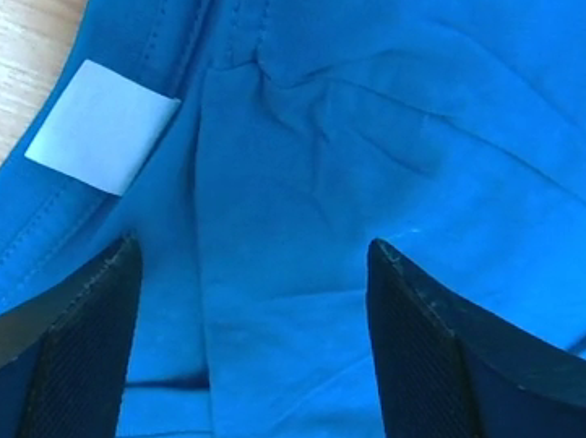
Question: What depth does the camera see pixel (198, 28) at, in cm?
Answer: 12.6 cm

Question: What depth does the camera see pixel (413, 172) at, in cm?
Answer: 15.0 cm

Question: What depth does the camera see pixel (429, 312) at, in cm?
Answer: 10.2 cm

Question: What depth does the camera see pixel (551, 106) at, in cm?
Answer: 15.1 cm

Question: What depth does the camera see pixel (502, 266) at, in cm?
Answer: 16.7 cm

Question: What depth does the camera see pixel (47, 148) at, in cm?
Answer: 12.6 cm

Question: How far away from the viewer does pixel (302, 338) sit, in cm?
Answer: 16.6 cm

